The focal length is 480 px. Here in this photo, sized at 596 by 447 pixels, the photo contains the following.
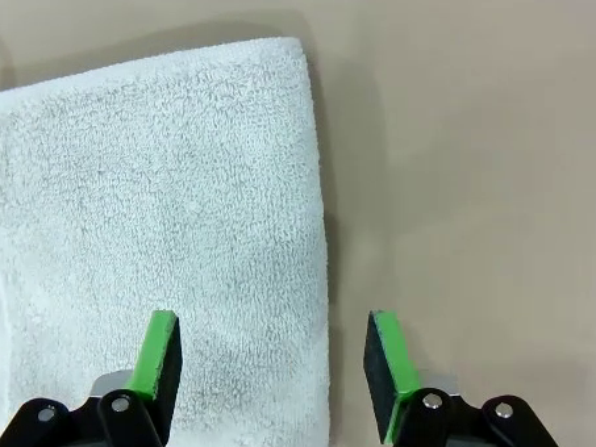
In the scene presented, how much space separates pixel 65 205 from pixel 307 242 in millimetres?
103

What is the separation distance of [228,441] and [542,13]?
0.210 m

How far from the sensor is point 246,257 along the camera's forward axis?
174 millimetres

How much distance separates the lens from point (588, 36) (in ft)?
0.450

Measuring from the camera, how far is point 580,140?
0.148m

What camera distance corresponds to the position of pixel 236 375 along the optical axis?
18.8 cm

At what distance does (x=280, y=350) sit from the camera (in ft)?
0.594

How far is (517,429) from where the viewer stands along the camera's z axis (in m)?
0.095

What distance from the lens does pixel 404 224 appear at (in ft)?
0.551

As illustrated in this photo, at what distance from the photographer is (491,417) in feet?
0.330

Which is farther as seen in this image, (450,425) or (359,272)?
(359,272)

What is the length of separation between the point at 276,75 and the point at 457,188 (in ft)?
0.240

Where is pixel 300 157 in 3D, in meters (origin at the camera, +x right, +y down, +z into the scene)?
(0.001, -0.022, 0.159)

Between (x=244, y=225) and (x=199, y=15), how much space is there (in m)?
0.079

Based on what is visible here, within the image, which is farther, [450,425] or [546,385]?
[546,385]

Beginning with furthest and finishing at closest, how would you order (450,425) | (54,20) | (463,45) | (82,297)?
(82,297), (54,20), (463,45), (450,425)

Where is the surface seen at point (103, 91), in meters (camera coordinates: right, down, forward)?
(-0.074, -0.050, 0.166)

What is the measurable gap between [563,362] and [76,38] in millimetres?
241

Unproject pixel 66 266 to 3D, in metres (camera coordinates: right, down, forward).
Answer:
(-0.101, 0.020, 0.192)

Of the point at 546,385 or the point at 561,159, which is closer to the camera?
the point at 561,159

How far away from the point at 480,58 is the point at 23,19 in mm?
189

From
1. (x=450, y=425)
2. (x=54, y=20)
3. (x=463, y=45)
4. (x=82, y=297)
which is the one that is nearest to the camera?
(x=450, y=425)

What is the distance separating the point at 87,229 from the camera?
185 millimetres
